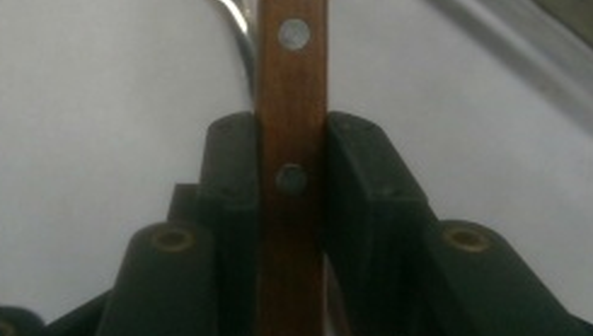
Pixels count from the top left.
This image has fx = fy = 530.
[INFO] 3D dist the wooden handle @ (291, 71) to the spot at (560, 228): 5 in.
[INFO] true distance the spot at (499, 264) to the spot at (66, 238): 5 in.
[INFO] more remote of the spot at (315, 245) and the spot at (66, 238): The spot at (66, 238).
